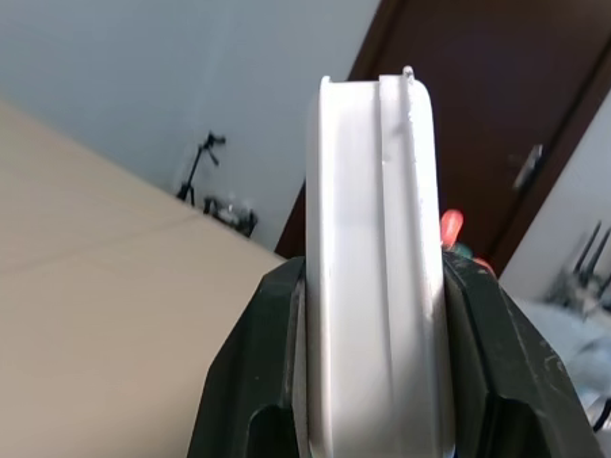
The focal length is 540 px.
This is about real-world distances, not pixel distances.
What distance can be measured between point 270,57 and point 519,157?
1.23m

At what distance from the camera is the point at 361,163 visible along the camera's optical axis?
118mm

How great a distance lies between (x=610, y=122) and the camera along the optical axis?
7.224 feet

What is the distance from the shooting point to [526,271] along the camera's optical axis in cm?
242.0

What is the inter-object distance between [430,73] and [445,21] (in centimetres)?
21.9

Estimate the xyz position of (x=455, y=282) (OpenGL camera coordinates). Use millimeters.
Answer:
(29, -11, -103)

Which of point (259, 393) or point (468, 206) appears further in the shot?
point (468, 206)

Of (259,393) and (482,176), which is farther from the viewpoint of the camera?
(482,176)

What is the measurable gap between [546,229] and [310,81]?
4.178ft

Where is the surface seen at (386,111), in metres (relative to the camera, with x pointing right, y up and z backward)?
(0.018, 0.026, -0.121)

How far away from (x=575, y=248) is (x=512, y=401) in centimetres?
256.3

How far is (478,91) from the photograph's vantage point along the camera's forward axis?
2295mm

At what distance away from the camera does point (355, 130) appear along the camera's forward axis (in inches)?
4.77

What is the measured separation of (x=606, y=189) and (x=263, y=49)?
1.67m

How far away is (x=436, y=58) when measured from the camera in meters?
2.32

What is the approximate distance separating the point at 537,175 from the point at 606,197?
31.5 cm

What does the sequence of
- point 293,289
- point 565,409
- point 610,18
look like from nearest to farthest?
1. point 565,409
2. point 293,289
3. point 610,18

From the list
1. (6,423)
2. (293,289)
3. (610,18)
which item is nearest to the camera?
(293,289)

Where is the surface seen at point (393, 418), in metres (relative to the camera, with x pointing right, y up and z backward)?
(0.017, -0.037, -0.102)

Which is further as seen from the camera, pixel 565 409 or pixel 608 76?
pixel 608 76

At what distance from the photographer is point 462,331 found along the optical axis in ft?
0.31

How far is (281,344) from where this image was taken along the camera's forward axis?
91 millimetres

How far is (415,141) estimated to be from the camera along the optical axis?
0.12m
